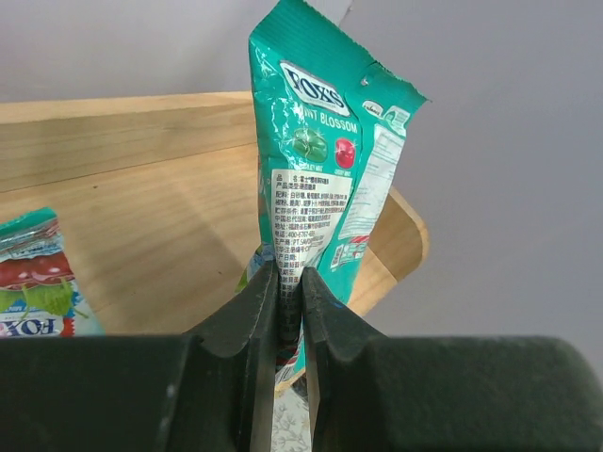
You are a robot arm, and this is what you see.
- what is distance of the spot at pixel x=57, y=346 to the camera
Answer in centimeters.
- 3.3 cm
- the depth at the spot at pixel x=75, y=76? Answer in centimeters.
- 27.5 cm
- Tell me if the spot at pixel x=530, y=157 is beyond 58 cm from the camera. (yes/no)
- no
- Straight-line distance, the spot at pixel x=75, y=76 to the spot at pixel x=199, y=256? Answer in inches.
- 6.7 in
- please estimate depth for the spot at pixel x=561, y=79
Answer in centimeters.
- 38.6 cm
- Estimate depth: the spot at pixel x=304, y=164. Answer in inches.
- 4.9 in
